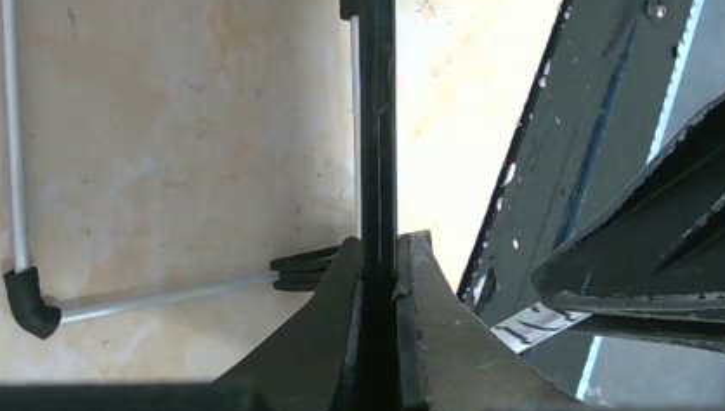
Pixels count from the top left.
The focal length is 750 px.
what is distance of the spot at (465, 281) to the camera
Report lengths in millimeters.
Somewhere near 398 millimeters.
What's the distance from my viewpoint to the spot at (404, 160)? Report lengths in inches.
14.3 inches, roughly.
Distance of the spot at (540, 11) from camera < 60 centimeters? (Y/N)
Y
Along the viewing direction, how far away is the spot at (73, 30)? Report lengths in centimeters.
About 26.4 centimeters from the camera.
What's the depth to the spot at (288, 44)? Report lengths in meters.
It's roughly 0.319 meters from the lens.
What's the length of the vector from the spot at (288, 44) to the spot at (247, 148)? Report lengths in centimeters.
approx 4.9 centimeters
